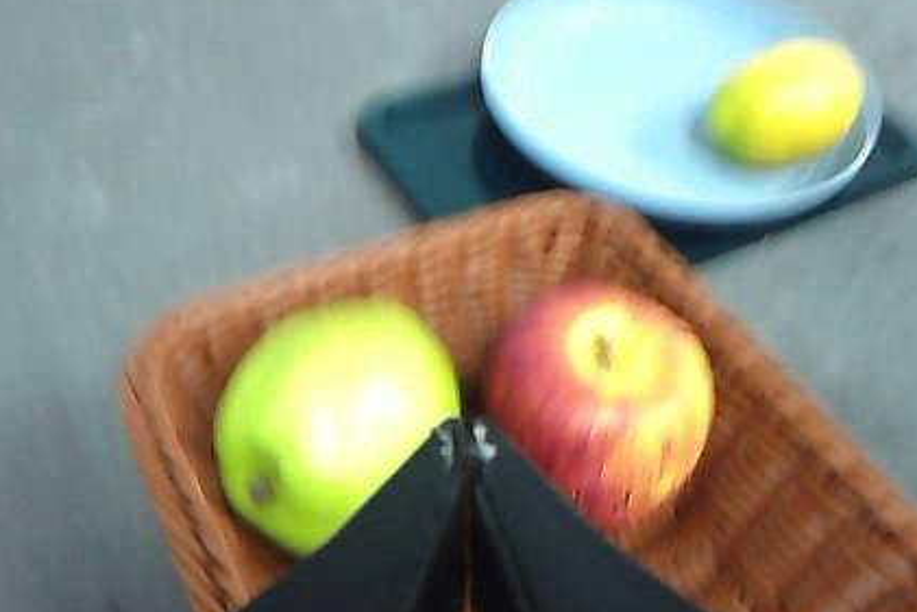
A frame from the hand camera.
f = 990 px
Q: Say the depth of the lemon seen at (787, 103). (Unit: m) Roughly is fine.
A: 0.47 m.
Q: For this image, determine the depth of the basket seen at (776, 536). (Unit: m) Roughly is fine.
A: 0.31 m.
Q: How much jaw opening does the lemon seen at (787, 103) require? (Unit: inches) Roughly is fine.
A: 3 in.
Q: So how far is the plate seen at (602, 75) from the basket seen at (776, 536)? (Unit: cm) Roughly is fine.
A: 31 cm.
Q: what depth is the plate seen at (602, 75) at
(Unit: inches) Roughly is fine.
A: 22 in.
